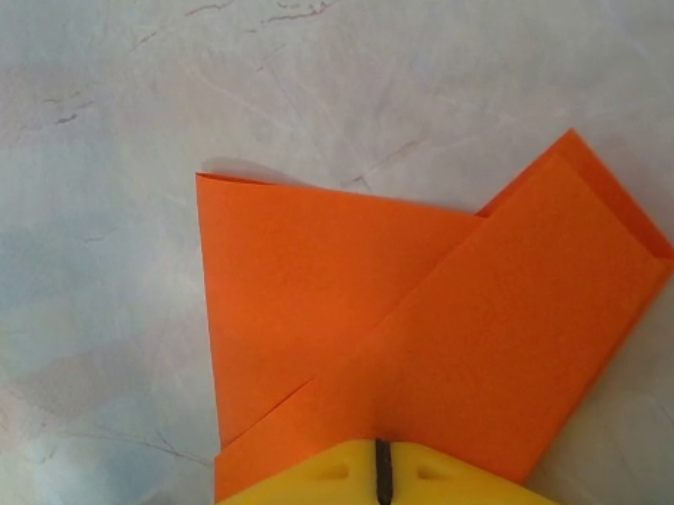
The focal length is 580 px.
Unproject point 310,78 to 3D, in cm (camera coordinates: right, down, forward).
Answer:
(-0.4, -2.5, 8.3)

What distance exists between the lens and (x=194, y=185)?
10.7 centimetres

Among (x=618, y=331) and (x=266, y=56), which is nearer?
(x=618, y=331)

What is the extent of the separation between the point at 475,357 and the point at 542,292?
13 millimetres

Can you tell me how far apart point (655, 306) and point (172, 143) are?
8.4 cm

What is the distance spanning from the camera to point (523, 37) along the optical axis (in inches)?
2.45

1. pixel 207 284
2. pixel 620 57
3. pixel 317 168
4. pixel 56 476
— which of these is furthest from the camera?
pixel 56 476

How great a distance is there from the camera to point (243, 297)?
0.10m

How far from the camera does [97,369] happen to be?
0.507ft

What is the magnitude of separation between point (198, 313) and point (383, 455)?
0.169ft

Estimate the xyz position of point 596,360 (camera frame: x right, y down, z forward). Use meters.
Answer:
(0.030, 0.013, 0.065)

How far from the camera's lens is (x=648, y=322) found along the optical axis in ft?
0.20

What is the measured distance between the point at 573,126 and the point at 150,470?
0.14 metres

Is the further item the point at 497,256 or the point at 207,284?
the point at 207,284

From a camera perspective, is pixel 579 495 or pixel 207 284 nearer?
pixel 579 495

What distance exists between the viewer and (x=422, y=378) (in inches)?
3.16

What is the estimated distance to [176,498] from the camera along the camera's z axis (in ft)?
0.48

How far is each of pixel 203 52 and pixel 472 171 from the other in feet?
0.17

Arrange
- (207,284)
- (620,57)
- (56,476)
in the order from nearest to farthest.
(620,57)
(207,284)
(56,476)

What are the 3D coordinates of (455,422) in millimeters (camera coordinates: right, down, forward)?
(16, 23, 79)

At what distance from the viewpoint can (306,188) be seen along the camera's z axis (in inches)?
3.49

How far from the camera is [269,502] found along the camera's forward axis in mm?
71
